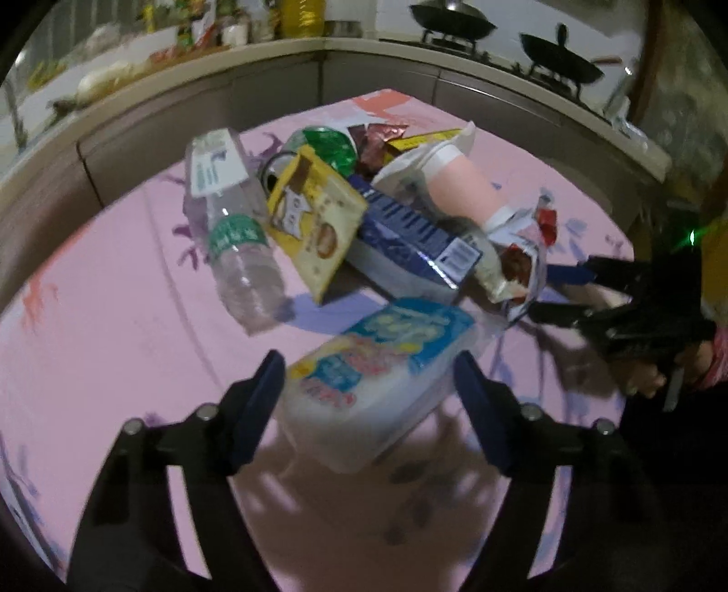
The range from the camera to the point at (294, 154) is 8.6 in.
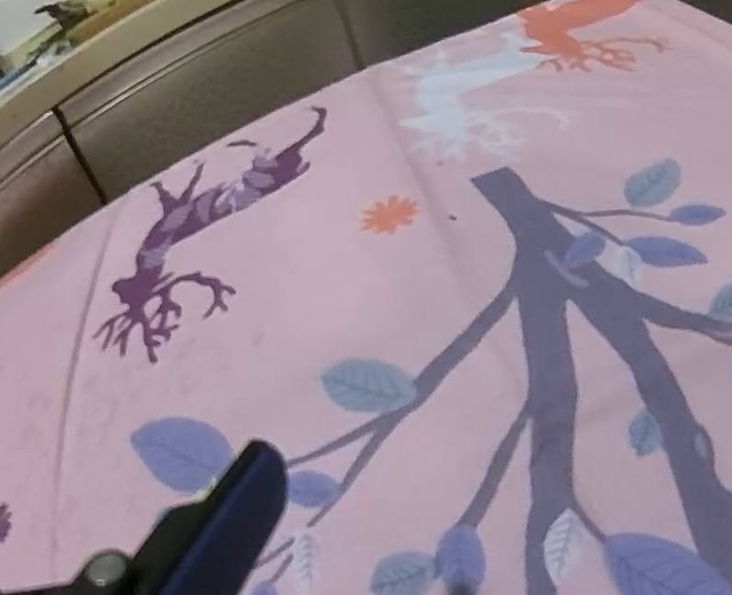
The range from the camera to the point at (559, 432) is 7.8 in.
